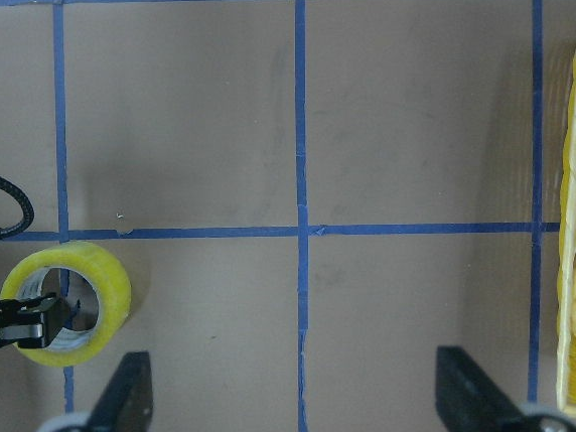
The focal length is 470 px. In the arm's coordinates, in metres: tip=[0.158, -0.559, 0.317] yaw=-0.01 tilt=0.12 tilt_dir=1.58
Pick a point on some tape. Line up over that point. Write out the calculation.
Tape: pixel (89, 260)
Going straight down, the gripper lands at: (272, 254)
Error right in the image ≈ -0.169 m
Error up in the image ≈ 0.004 m
Image right, in the arm's axes = (cos(yaw), sin(yaw)) = (cos(-0.01), sin(-0.01)) = (1.000, -0.010)
Image up, in the arm's axes = (-sin(yaw), cos(yaw)) = (0.010, 1.000)
Move = error right × image right + error up × image up = -0.169 × (1.000, -0.010) + 0.004 × (0.010, 1.000) = (-0.169, 0.006) m
New position = tip + move = (0.158, -0.559) + (-0.169, 0.006) = (-0.011, -0.553) m
Distance to move = √((-0.169)² + 0.006²) = 0.169 m
Lined up before moving (within 0.02 m)? 0.169 ≥ 0.02, so no
